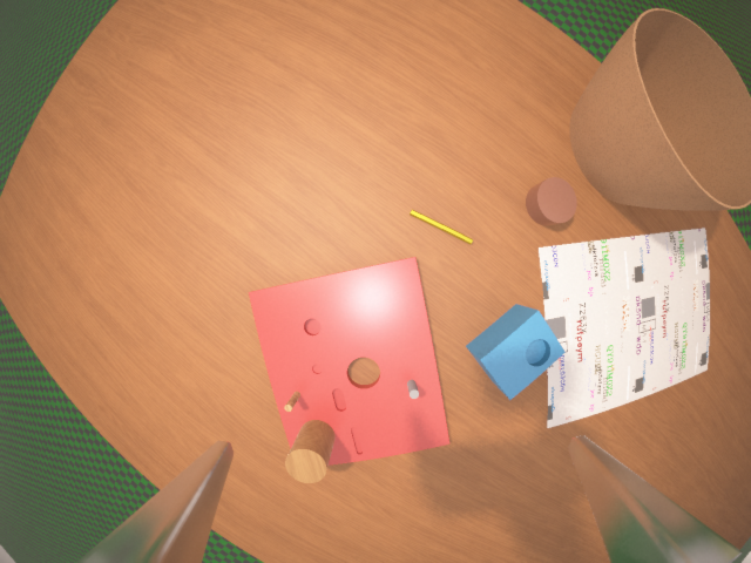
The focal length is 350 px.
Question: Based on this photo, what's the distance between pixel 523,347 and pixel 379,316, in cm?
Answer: 14

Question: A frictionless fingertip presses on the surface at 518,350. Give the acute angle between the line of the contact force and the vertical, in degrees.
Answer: 0

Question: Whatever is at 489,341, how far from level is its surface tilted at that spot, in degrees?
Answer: 90

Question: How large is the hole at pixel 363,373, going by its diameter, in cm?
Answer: 3

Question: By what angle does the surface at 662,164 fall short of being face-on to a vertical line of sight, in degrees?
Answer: 86

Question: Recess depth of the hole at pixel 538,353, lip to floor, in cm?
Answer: 1

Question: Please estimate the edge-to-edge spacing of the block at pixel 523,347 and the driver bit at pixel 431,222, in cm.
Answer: 8

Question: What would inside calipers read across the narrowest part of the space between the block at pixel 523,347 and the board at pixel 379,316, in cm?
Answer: 3

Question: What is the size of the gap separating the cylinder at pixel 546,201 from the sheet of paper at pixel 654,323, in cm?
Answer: 2

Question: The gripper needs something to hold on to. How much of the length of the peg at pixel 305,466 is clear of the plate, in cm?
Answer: 6

